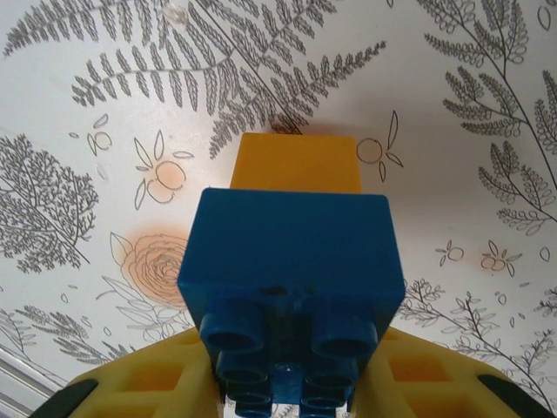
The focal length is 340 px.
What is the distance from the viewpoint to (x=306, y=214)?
0.06 metres

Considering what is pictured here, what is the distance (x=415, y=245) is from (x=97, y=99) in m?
0.12

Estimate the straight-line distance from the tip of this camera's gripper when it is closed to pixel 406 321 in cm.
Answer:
7.1

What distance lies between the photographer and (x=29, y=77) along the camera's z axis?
0.10 m

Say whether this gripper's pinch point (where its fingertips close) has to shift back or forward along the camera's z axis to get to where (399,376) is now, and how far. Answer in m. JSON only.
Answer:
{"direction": "back", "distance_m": 0.025}

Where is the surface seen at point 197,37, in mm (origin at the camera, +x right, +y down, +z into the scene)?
(-24, -48, 95)

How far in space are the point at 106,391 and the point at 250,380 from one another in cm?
2.7

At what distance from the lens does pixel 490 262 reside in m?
0.12

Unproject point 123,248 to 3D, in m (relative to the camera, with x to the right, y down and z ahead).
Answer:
(-0.063, 0.016, 0.135)

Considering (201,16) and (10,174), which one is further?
(10,174)

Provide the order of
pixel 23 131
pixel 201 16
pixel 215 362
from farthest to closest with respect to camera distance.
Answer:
pixel 23 131
pixel 201 16
pixel 215 362

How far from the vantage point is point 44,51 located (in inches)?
3.94

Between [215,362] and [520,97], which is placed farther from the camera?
[520,97]

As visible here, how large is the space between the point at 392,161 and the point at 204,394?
8.3 cm

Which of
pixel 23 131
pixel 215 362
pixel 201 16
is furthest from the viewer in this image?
pixel 23 131

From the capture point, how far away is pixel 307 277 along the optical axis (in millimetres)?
53

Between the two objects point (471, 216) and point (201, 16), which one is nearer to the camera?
point (201, 16)

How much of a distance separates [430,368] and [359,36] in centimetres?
8.4

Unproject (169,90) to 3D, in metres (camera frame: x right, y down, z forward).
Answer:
(-0.034, -0.036, 0.103)

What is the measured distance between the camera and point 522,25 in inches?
3.43

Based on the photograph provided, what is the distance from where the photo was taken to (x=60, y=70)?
102 millimetres

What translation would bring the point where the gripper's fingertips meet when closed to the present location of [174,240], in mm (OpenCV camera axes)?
(-42, -23, 37)

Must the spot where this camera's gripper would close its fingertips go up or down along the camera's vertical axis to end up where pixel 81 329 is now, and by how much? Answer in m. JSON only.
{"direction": "down", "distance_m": 0.022}

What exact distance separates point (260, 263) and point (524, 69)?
0.302ft

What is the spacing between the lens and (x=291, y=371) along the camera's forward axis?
0.235 ft

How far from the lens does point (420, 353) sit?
7.2 centimetres

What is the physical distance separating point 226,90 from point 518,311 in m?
0.14
